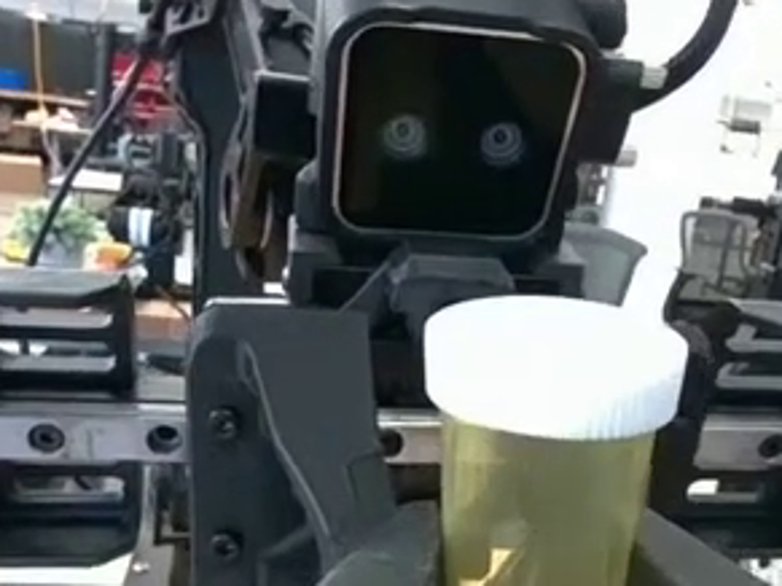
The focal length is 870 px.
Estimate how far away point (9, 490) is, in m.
0.164
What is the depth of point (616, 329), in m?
0.093
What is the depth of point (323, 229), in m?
0.170
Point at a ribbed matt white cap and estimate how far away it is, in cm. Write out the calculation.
Position in the image: (552, 366)
Opposite edges: (425, 353), (682, 382)
Apparent size = √((682 − 425)² + (382 − 353)²) = 259 px
Real size ≈ 2.5 cm
Depth = focal length × real size ÷ apparent size = 870 × 2.5 ÷ 259 = 8.4 cm
